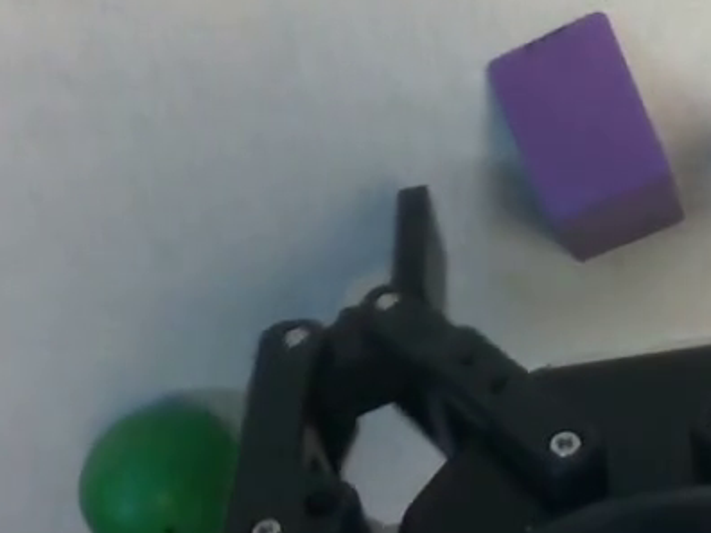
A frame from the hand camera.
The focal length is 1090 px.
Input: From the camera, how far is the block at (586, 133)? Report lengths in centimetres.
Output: approximately 23.4 centimetres
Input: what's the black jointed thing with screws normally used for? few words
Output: gripping and picking up objects
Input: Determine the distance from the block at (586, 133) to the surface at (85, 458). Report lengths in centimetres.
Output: approximately 17.5 centimetres
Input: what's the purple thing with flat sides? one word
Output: block
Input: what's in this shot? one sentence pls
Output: A black robot gripper is over a pale surface, with a purple block at the upper right and a smooth, rounded green object at the lower left.
